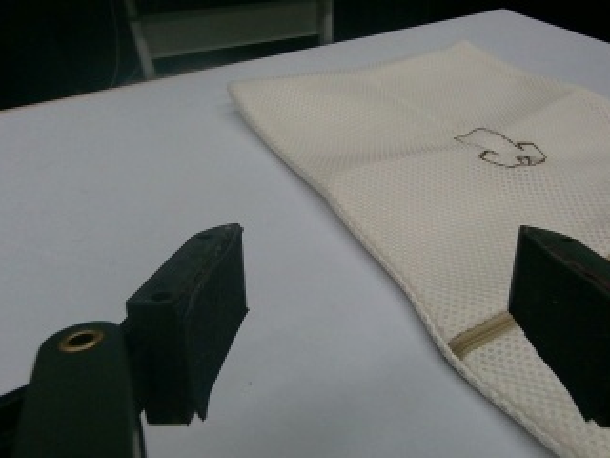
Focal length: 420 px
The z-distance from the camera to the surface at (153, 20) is 1.42m.
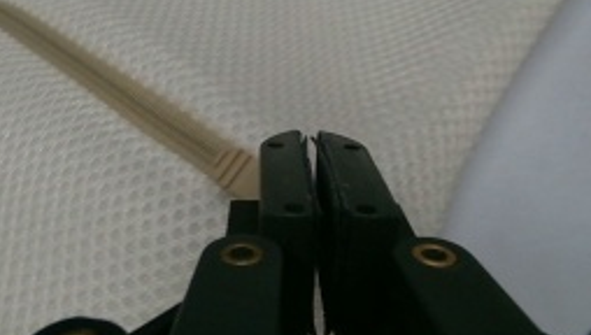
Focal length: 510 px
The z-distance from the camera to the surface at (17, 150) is 0.13m.
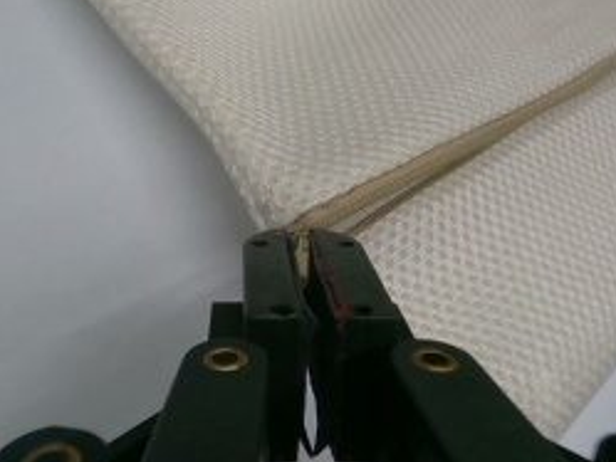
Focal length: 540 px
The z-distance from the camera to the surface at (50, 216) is 0.13m.
